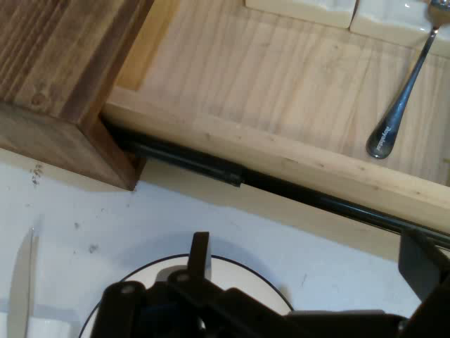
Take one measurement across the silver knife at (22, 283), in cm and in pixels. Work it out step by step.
Physical span ≈ 1.7 cm
Opposite edges: (11, 282), (30, 284)
Apparent span = sqrt((30 - 11)^2 + (284 - 282)^2) = 19 px
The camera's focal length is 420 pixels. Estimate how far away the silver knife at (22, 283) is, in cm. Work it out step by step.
Depth = focal length * physical span / apparent span = 420 * 1.7 / 19 = 37.6 cm
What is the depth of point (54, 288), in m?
0.369
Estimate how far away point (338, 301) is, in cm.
35.3
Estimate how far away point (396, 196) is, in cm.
27.3
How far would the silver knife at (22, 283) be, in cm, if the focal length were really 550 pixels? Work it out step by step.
Depth = focal length * physical span / apparent span = 550 * 1.7 / 19 = 49.2 cm
